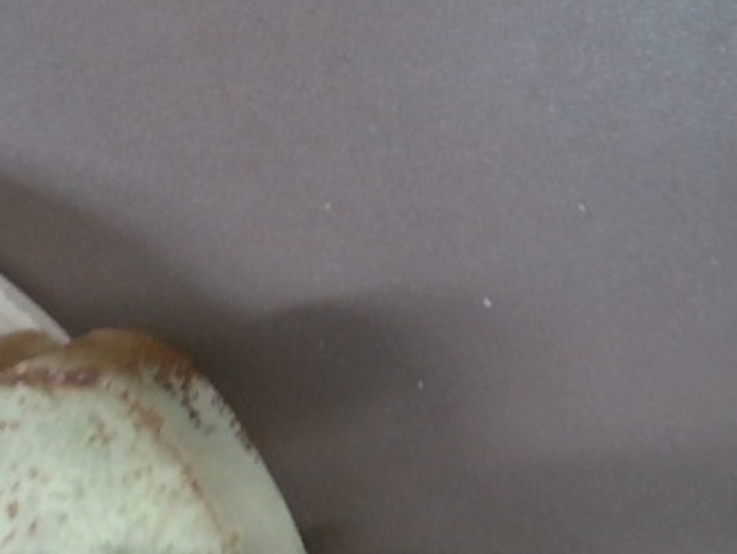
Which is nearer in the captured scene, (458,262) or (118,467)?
(118,467)

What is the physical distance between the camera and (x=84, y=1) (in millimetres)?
211

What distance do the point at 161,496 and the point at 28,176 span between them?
0.099 m

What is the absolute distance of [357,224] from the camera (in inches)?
8.25

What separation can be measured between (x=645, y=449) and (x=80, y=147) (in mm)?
155

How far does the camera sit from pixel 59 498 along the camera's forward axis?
0.170m

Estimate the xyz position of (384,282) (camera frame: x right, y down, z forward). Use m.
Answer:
(0.003, 0.001, 0.210)

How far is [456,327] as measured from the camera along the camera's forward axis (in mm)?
210

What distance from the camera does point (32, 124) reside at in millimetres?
214

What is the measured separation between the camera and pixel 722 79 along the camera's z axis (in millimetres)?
201

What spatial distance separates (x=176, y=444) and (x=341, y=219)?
0.240 ft

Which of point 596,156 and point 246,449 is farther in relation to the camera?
point 596,156

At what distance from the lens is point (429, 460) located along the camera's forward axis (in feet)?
0.699

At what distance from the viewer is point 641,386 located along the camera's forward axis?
0.208 meters

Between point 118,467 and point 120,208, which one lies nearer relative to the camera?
point 118,467

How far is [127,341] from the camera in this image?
0.169 meters

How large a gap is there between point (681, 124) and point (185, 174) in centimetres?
11.5

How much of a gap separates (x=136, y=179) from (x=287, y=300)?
0.048m

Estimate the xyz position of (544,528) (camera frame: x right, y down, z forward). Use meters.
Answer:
(0.042, 0.060, 0.212)

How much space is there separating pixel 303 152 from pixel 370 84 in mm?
22

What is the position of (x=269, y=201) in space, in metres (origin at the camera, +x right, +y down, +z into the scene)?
(-0.024, -0.018, 0.211)
